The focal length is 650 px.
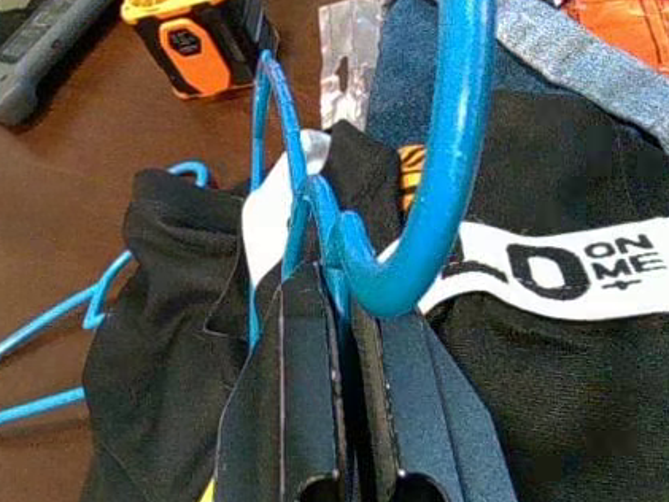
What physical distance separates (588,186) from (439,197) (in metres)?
0.12

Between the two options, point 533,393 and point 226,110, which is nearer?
point 533,393

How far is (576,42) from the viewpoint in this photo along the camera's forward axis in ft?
0.89

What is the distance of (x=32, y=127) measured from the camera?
0.51m

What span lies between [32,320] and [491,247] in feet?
1.10

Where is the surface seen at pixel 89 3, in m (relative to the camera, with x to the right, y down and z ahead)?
(-0.218, -0.220, 0.534)

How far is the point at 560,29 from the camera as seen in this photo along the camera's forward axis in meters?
0.27

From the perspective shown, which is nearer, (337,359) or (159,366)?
(337,359)

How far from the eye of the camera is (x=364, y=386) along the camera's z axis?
0.08 m

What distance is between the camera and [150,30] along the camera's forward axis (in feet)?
1.35

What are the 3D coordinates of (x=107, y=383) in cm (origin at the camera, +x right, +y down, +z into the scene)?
(-9.1, 5.3, 25.4)

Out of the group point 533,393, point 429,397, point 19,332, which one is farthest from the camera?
point 19,332

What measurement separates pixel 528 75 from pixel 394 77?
5.8 centimetres

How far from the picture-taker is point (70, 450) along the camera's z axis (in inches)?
13.15

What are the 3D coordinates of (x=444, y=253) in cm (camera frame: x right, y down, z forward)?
(1.1, 0.0, 6.9)

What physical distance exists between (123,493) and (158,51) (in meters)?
0.30

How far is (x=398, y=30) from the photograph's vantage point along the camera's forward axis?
0.27 metres

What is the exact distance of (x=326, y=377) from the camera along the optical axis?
0.259 feet

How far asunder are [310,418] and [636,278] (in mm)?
94

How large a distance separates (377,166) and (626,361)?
8.7 centimetres

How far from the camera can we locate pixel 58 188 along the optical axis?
1.478ft

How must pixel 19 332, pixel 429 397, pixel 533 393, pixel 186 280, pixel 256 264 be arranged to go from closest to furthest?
pixel 429 397, pixel 533 393, pixel 256 264, pixel 186 280, pixel 19 332

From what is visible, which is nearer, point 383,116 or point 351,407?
point 351,407
